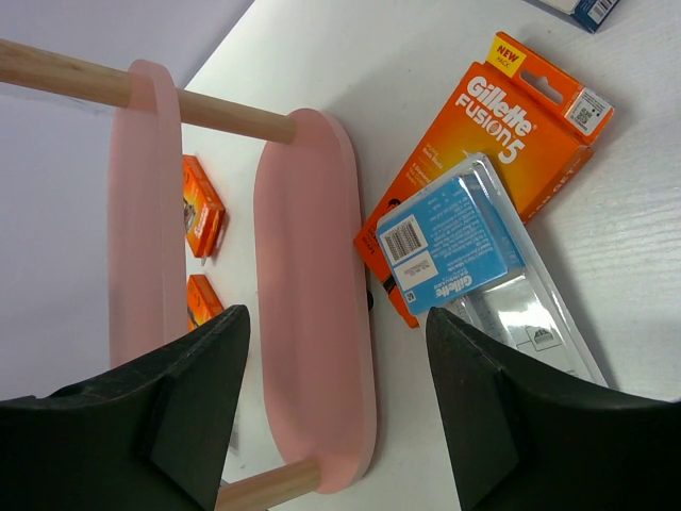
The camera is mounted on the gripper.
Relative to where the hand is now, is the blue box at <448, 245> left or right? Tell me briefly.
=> Going by the photo, right.
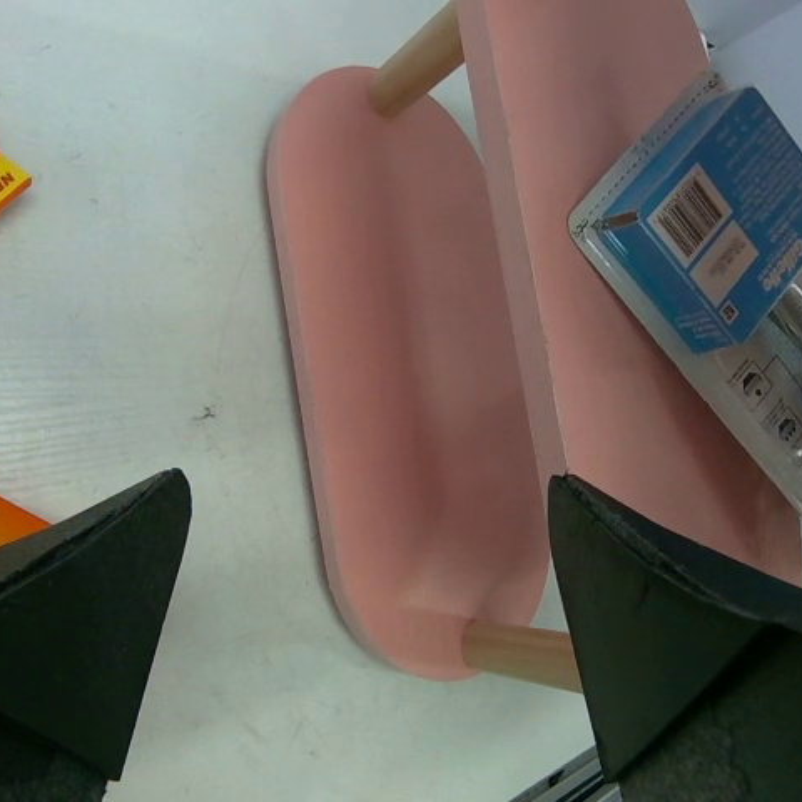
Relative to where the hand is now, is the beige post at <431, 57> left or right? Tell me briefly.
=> Going by the photo, right.
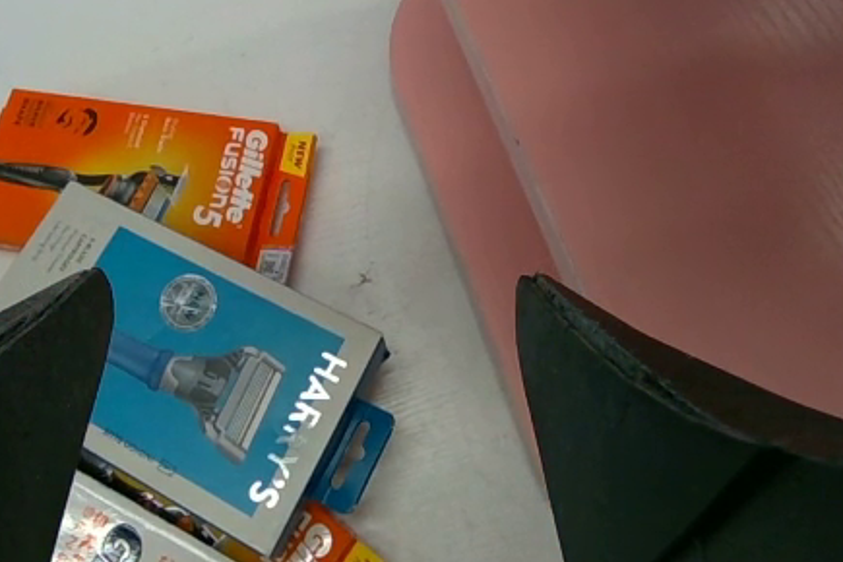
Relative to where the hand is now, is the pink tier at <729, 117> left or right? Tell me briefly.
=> Going by the photo, right.
